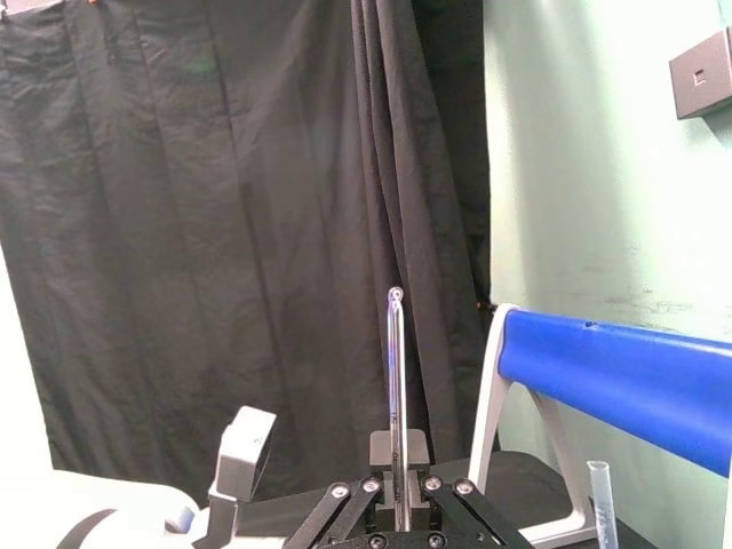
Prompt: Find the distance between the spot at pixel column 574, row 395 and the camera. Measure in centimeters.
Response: 35.7 centimeters

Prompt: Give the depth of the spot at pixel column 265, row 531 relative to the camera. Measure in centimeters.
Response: 62.3 centimeters

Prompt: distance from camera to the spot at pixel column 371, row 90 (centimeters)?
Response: 96.5 centimeters

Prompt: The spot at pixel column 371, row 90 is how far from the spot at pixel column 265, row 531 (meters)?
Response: 0.845 meters

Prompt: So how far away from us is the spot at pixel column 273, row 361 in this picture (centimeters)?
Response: 117.5 centimeters

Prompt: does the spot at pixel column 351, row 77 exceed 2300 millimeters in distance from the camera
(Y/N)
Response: N

